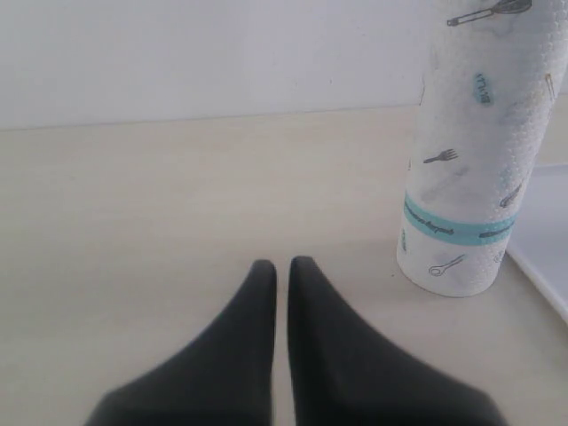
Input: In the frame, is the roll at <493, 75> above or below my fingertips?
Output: Above.
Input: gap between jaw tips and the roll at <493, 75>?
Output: 20.5 cm.
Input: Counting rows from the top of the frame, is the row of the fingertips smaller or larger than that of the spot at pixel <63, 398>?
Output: Smaller.
